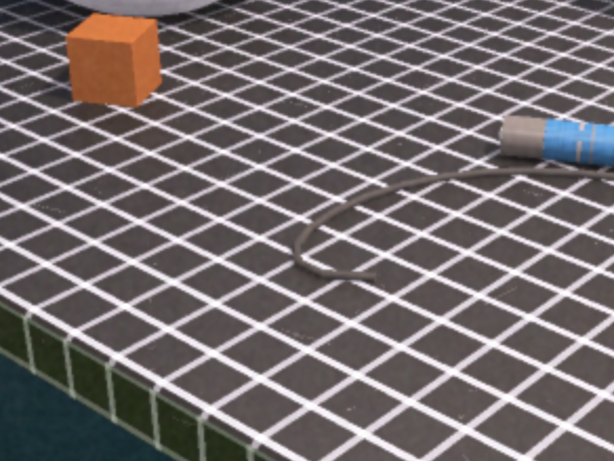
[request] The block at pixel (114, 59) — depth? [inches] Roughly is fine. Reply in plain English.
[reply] Depth: 25 inches.
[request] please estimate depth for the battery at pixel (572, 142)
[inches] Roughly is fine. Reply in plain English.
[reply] I'd estimate 23 inches.
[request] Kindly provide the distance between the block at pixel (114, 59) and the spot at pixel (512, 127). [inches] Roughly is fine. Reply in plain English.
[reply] Roughly 8 inches in a straight line.
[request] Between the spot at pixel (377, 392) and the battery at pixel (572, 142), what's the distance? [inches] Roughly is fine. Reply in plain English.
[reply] ~8 inches
